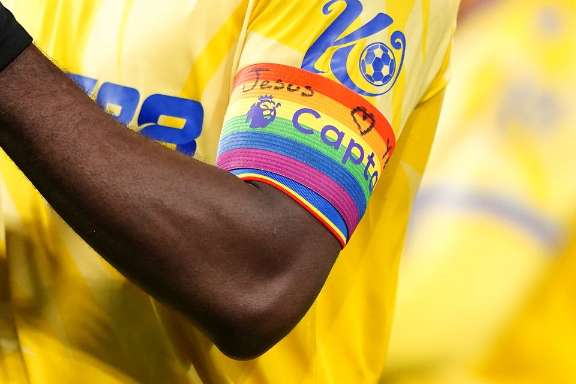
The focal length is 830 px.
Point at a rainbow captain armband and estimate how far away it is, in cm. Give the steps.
Location: (306, 141)
Opposite edges: (234, 89), (372, 189)
Apparent size = √((372 − 234)² + (189 − 89)²) = 170 px
Actual size ≈ 12.5 cm
Distance from the camera = focal length × actual size / apparent size = 830 × 12.5 / 170 = 61.0 cm
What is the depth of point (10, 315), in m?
0.72
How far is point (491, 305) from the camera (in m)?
0.88
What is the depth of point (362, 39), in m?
0.63
